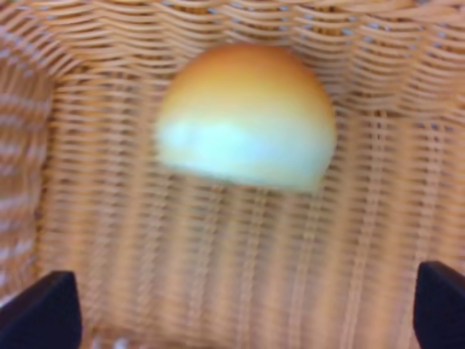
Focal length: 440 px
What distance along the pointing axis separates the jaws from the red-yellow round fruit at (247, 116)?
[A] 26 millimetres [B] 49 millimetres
[B]
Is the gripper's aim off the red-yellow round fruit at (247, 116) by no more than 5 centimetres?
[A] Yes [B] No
[A]
